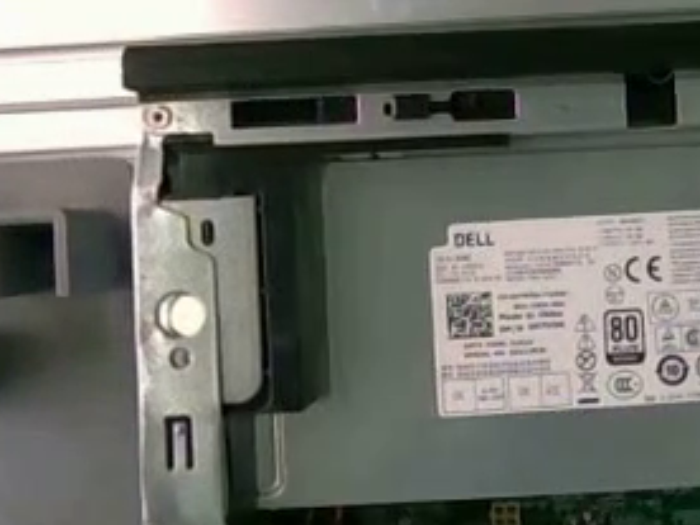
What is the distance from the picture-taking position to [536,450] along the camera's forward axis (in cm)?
22.1

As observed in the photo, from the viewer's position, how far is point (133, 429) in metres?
0.391

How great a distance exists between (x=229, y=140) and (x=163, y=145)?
0.047ft

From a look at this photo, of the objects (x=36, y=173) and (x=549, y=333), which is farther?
(x=36, y=173)

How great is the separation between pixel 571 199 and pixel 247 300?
0.239 ft

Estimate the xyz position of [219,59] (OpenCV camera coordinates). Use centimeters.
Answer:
(-2.7, -4.2, 21.3)

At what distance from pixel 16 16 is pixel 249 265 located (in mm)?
228

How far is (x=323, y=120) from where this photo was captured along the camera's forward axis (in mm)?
214

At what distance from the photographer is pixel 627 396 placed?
0.218 m

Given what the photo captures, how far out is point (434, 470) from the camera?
0.224 meters

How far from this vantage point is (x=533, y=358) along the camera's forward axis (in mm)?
220

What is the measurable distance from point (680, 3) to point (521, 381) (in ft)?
0.681

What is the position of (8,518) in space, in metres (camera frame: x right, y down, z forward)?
(-0.124, 0.094, 0.396)

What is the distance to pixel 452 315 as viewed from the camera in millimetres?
222

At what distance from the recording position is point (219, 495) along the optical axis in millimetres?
218

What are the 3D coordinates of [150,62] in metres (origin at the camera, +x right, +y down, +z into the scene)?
(-0.041, -0.042, 0.213)

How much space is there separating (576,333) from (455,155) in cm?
4.7

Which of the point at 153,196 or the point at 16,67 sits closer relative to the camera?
the point at 153,196

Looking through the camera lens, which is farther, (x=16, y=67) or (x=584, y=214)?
(x=16, y=67)

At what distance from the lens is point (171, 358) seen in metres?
0.216

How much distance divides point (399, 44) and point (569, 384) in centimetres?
8.3
